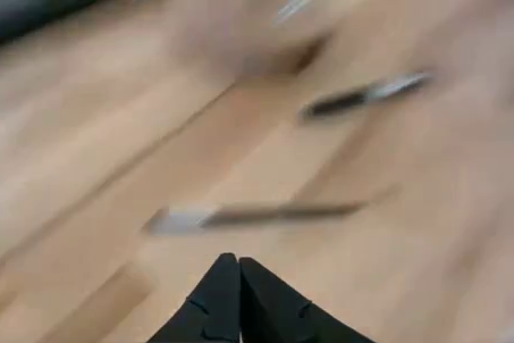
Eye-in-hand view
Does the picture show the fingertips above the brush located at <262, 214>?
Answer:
No.
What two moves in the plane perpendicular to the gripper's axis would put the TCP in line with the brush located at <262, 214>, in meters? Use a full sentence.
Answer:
Aligning the claw with the brush located at <262, 214> in gripper coordinates takes 0.022 meters right and 0.024 meters down.
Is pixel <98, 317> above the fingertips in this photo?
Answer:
No.
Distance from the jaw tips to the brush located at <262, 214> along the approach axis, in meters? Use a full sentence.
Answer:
To be level with the brush located at <262, 214>, the gripper must still advance 0.112 meters.
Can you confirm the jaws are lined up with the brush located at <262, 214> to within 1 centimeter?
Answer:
no
